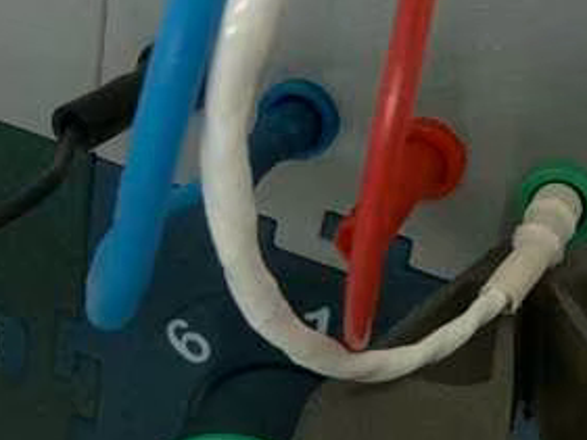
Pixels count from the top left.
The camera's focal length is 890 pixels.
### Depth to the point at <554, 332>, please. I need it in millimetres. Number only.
110

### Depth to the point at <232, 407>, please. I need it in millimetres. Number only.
169

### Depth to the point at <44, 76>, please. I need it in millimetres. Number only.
170

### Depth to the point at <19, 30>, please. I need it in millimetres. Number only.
168

